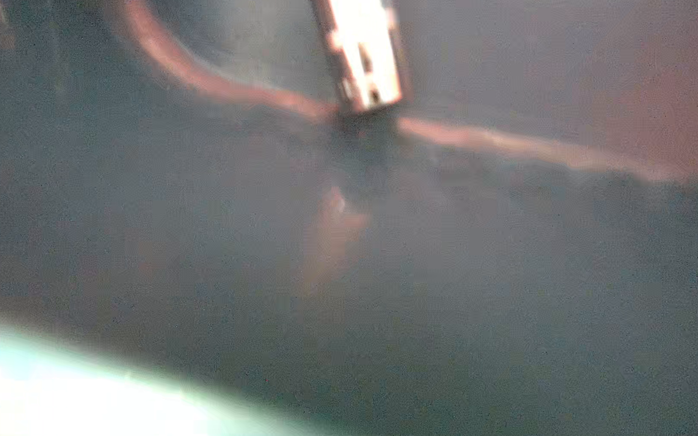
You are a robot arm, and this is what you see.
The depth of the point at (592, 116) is 0.07 m.
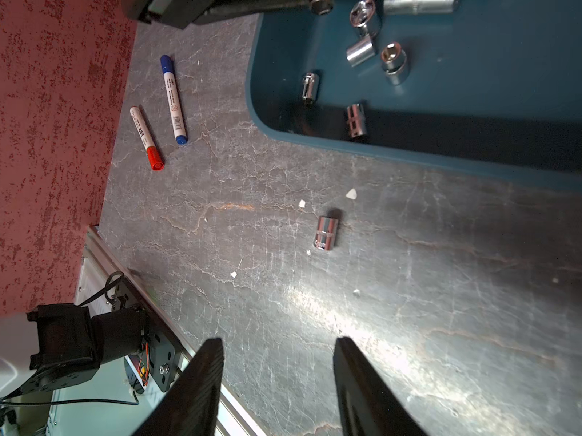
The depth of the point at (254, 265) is 0.27 m.
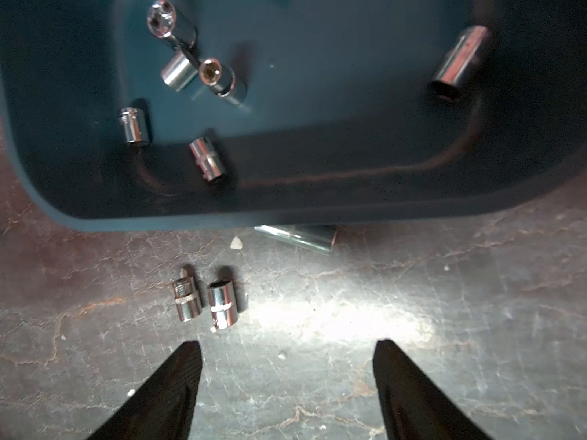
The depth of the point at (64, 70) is 0.14 m.
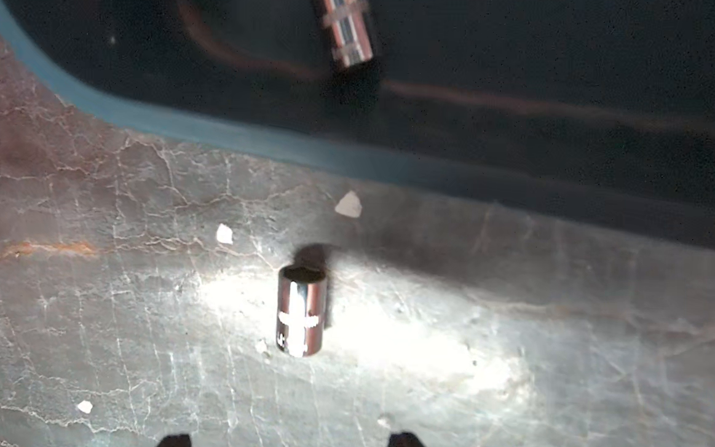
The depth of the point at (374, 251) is 0.15 m.
